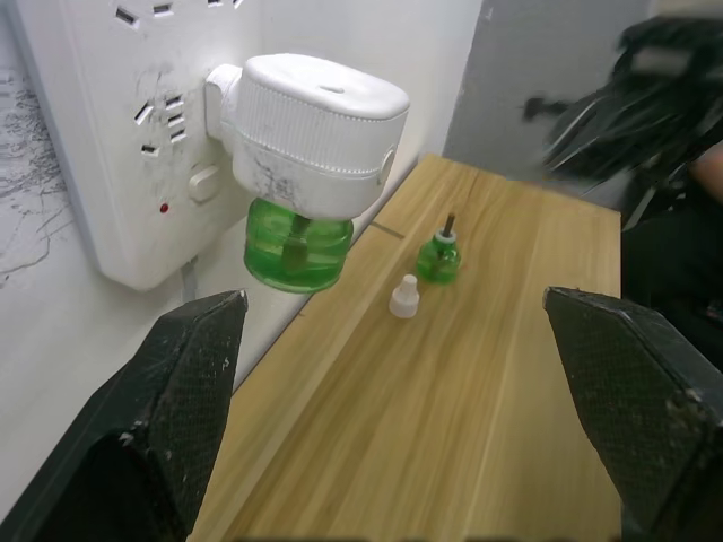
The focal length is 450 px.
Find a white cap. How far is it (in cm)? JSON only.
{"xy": [404, 298], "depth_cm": 40.7}
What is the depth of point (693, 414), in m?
0.060
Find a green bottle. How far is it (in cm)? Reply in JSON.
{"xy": [437, 262], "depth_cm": 44.7}
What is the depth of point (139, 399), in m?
0.062
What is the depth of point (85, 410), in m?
0.062
